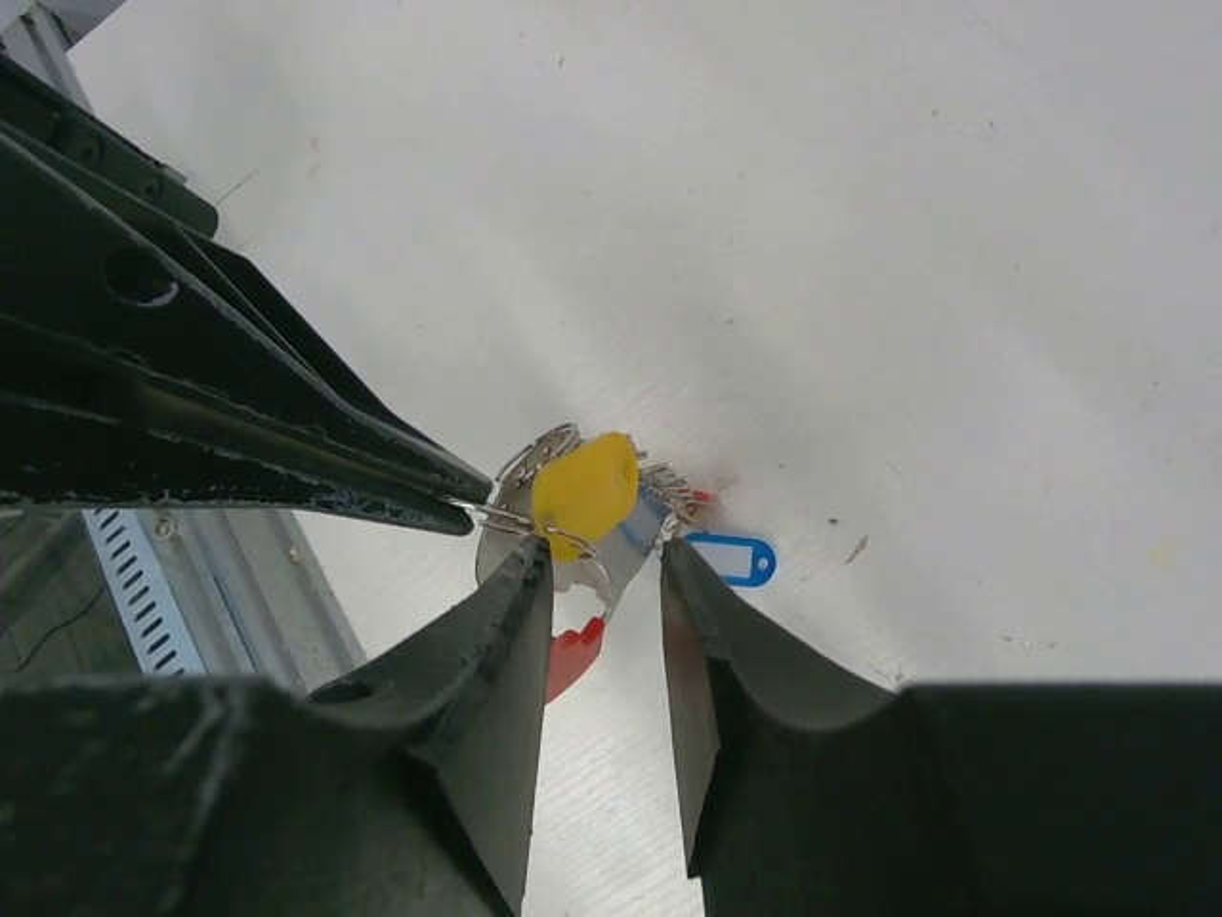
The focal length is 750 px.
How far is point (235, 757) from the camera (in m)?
0.032
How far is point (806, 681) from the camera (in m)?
0.078
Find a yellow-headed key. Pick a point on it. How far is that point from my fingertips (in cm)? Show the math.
Where the fingertips would meet: at (606, 552), depth ≈ 14.9 cm
Yellow-headed key: at (583, 495), depth ≈ 16.8 cm
Ahead = object depth - fingertip depth = 16.8 - 14.9 = 1.9 cm
Right of the fingertips ≈ -0.5 cm
Down from the fingertips ≈ -1.0 cm
Total distance = sqrt(ahead^2 + right^2 + down^2) = sqrt(1.9^2 + (-0.5)^2 + (-1.0)^2) = 2.2 cm
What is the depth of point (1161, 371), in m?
0.317
